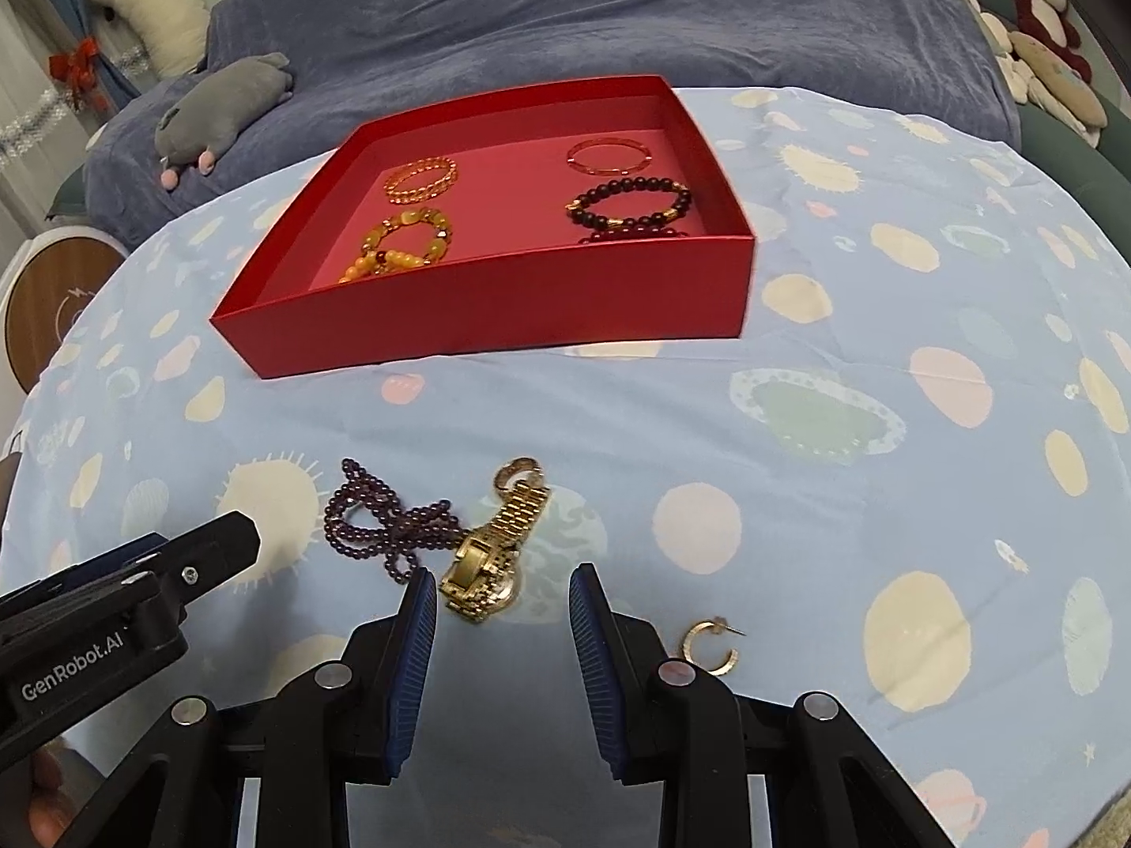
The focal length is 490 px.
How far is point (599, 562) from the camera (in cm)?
14.9
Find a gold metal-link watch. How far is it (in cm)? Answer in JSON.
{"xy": [483, 578], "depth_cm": 14.8}
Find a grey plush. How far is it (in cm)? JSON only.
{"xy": [202, 125], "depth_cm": 78.3}
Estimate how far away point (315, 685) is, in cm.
7.4
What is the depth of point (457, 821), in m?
0.12
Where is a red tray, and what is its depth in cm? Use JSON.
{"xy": [514, 281], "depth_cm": 17.2}
